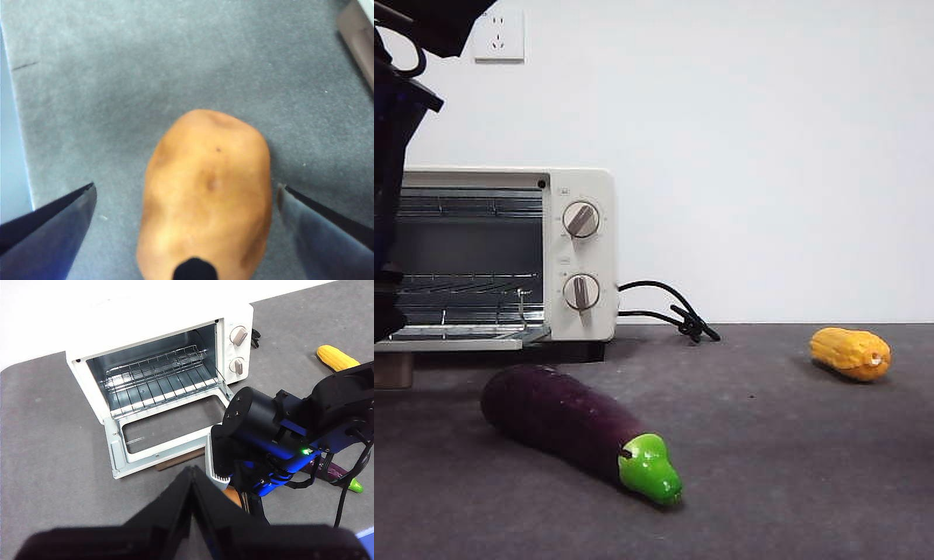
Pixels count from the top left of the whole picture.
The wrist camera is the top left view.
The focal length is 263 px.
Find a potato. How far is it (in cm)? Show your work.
Location: (207, 193)
Edges: (201, 258), (217, 111)
Span in pixels = √((217 - 201)² + (258 - 111)²) = 148 px
True span ≈ 6.3 cm
Distance from the camera = focal length · true span / span in pixels = 263 · 6.3 / 148 = 11.2 cm
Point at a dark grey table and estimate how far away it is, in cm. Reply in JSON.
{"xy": [147, 70], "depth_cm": 17.7}
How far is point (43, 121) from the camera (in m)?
0.176
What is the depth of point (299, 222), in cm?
9.8
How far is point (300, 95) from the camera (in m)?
0.164
